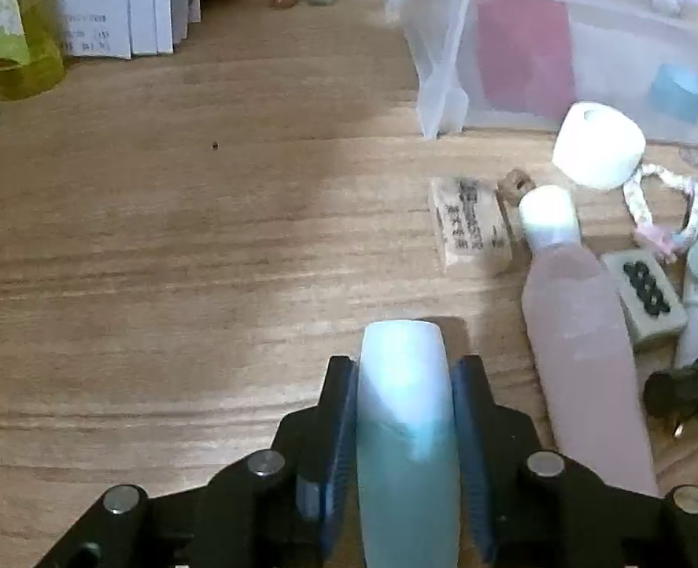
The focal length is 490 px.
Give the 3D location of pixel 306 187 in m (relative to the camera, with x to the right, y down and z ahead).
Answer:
(-0.017, -0.037, 0.183)

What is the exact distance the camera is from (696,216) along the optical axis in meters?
0.162

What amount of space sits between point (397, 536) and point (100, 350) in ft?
0.343

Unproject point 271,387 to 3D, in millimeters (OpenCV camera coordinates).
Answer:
(-23, 30, 137)

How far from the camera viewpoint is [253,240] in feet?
0.549

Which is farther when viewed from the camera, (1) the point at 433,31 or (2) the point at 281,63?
(2) the point at 281,63

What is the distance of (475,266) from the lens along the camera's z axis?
0.157 meters

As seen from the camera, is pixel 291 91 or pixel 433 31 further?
pixel 291 91

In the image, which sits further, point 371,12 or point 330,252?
point 371,12

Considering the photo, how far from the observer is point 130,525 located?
0.215 feet

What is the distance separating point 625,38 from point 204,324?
0.200 metres

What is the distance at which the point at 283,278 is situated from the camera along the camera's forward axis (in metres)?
0.159

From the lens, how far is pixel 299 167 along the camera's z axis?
0.622 ft

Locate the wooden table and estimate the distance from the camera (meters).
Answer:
(133,254), 0.162 meters

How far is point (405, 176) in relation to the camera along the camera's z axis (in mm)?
190

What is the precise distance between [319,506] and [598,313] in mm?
108

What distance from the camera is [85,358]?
5.42 inches

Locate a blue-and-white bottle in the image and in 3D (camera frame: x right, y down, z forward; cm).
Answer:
[408,451], at (1.3, 3.8, 10.3)

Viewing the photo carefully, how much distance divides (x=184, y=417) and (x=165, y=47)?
0.203 m

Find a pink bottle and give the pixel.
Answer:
(581, 356)
